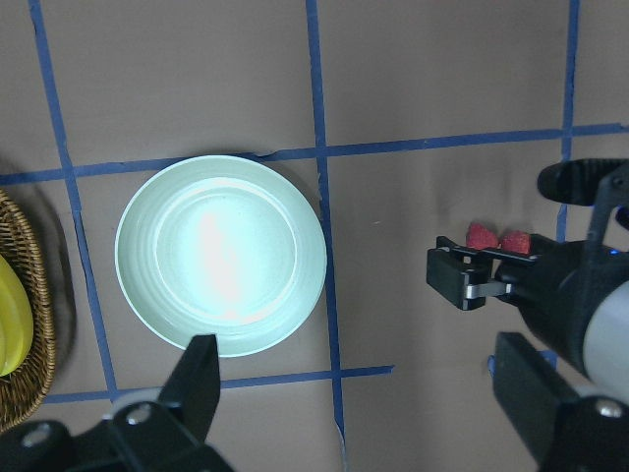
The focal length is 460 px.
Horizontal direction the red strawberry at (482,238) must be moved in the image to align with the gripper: left.
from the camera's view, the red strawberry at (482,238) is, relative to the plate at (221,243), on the right.
